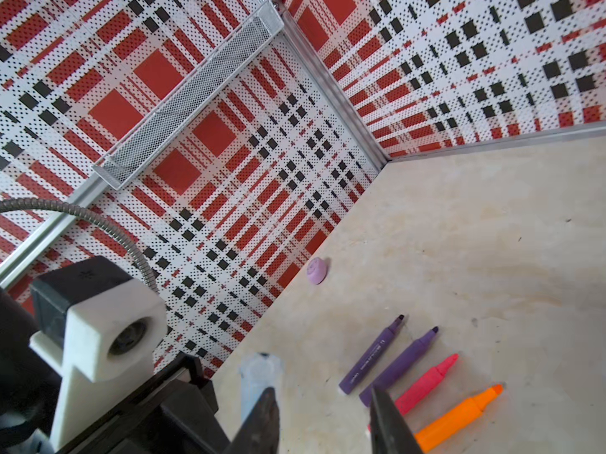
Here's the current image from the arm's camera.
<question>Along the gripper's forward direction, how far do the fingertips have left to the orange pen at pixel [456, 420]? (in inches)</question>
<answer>approximately 3.9 inches</answer>
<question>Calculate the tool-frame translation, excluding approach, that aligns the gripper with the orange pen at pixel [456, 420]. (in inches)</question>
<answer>right by 4.6 inches / down by 6.1 inches</answer>
